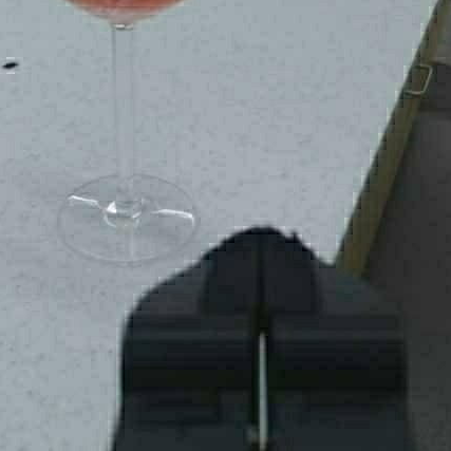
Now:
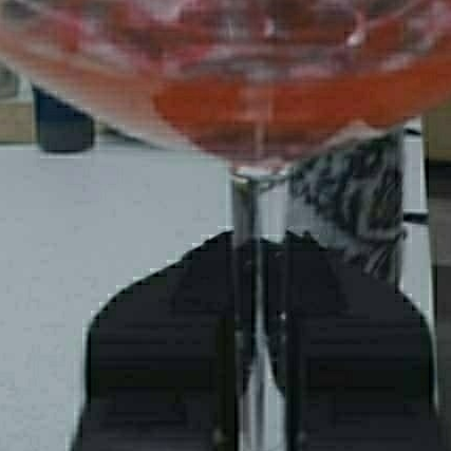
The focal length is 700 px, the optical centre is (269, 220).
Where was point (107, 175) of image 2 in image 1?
out of view
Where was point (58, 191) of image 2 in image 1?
out of view
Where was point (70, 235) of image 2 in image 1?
out of view
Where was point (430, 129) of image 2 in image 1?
out of view
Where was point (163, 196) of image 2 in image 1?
out of view
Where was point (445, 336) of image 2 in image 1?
out of view
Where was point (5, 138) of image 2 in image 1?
out of view
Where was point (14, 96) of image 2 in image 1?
out of view
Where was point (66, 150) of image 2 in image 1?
out of view
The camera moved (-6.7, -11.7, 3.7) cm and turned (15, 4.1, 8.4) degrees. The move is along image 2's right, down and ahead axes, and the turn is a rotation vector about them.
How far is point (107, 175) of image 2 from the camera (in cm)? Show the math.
Same point in image 1: out of view, so can't triangulate
Depth by eye ≈ 96.3 cm
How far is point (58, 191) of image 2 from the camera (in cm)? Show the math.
Same point in image 1: out of view, so can't triangulate
Depth by eye ≈ 90.8 cm
